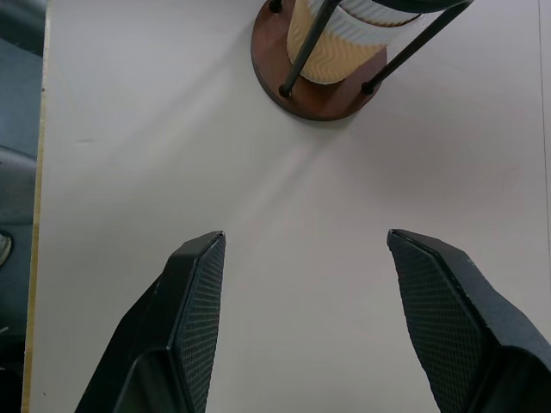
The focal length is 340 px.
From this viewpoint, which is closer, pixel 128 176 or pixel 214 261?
pixel 214 261

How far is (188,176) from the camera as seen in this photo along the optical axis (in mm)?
233

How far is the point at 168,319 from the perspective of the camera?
0.207 feet

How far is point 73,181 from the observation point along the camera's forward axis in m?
0.218

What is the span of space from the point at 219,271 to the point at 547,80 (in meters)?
0.372

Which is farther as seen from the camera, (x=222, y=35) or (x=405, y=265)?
(x=222, y=35)

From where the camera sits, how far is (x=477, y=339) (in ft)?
0.200

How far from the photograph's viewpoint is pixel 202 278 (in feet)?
0.249

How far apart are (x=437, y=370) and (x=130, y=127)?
0.728ft

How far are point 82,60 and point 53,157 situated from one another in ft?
0.223

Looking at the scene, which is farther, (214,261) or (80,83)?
(80,83)

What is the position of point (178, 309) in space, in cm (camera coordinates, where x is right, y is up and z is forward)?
(-1.8, -2.0, 6.5)

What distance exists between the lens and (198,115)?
23.9 centimetres

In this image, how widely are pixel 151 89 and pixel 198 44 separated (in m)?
0.048

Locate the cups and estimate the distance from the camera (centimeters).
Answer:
(331, 44), 18.5 centimeters

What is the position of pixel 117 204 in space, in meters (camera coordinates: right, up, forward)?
(-0.101, 0.001, 0.223)

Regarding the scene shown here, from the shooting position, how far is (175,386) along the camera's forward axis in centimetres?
6.2

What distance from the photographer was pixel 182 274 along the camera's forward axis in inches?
2.86
